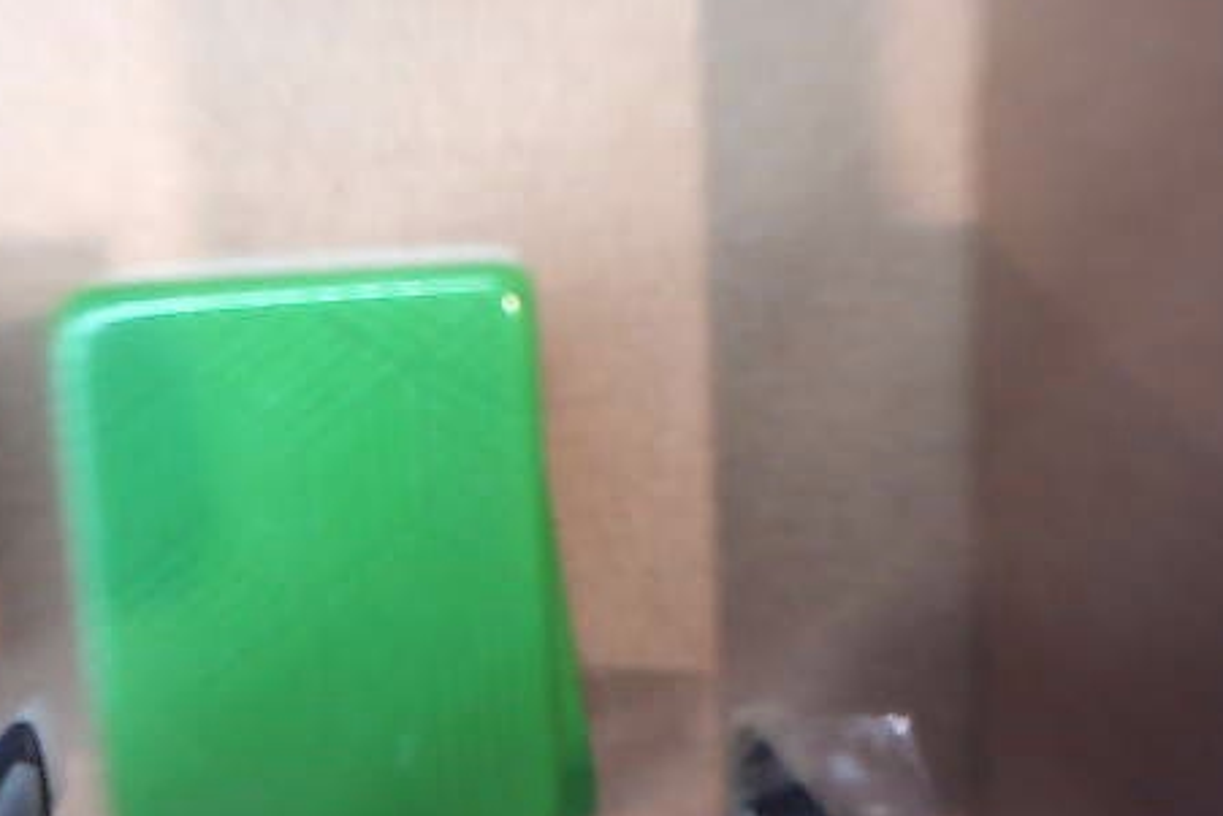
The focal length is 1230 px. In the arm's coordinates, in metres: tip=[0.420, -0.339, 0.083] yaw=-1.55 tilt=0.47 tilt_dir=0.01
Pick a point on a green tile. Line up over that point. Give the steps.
Green tile: at (321, 562)
Going straight down, the gripper lands at: (382, 775)
Offset right in the picture ≈ -0.003 m
Offset up in the picture ≈ 0.020 m
Picture right, in the arm's axes = (cos(yaw), sin(yaw)) = (cos(-1.55), sin(-1.55)) = (0.021, -1.000)
Picture up, in the arm's axes = (-sin(yaw), cos(yaw)) = (1.000, 0.021)
Move = offset right × picture right + offset up × picture up = -0.003 × (0.021, -1.000) + 0.020 × (1.000, 0.021) = (0.020, 0.003) m
Goal = tip + move = (0.420, -0.339) + (0.020, 0.003) = (0.440, -0.336) m
Distance to move = √(0.020² + 0.003²) = 0.02022 m
Lined up before moving (within 0.02 m)? 0.02022 ≥ 0.02, so no
